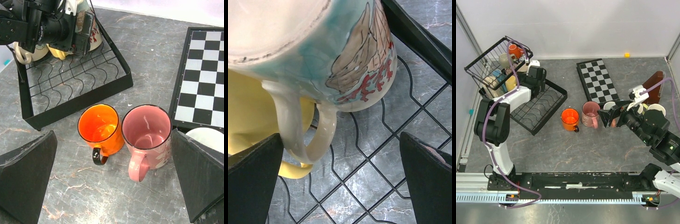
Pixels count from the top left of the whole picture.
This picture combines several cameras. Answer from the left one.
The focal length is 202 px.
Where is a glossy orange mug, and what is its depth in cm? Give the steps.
Location: (101, 128)
Opposite edges: (89, 107), (114, 153)
Apparent span = sqrt((114 - 89)^2 + (153 - 107)^2) = 52 px
True span ≈ 11.3 cm
Depth = focal length * true span / apparent span = 202 * 11.3 / 52 = 43.9 cm
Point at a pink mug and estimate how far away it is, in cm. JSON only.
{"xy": [147, 133], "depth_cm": 44.1}
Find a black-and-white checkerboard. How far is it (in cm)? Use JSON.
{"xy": [217, 70], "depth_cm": 46.6}
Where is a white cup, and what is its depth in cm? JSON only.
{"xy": [212, 140], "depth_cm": 33.1}
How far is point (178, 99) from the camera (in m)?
0.45
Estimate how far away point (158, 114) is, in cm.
36.6
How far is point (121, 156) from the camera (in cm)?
44.9
